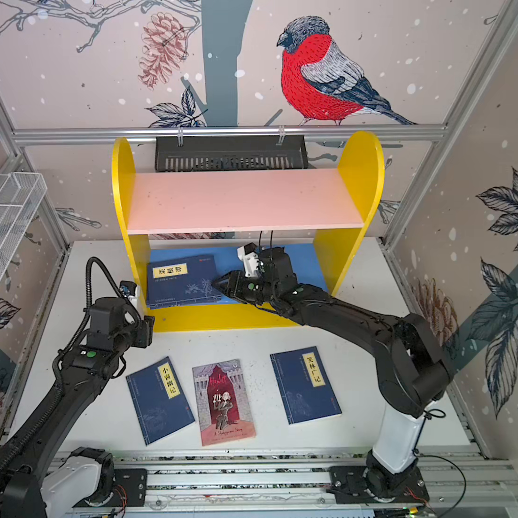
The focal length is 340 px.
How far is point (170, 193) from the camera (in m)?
0.765
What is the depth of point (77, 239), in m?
1.247
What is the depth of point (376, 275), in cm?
113.2
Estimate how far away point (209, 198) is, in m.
0.757
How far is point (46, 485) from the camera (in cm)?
51.4
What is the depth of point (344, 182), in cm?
80.6
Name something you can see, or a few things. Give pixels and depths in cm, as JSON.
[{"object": "aluminium base rail", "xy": [242, 482], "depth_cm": 76.1}, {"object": "red Hamlet book", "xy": [224, 414], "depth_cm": 83.9}, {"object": "black plastic tray", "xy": [185, 157], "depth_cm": 95.5}]
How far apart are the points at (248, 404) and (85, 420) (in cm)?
40.5
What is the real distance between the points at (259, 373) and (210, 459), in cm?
23.9
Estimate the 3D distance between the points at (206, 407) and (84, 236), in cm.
75.7
